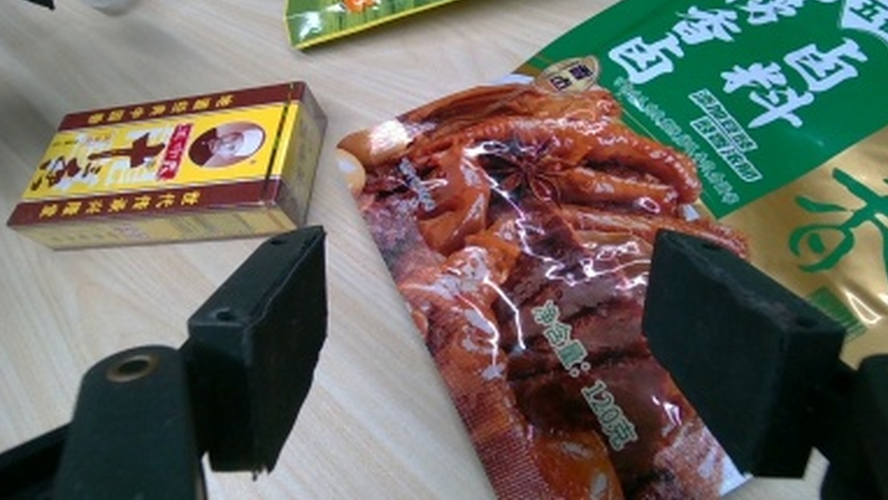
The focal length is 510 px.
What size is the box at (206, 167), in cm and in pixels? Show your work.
True size ≈ 12.2 cm
Endpoints: (25, 192), (317, 153)
Apparent size = sqrt((317 - 25)^2 + (192 - 153)^2) = 295 px
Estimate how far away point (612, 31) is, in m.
0.199
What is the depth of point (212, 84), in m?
0.254
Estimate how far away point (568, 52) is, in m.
0.200
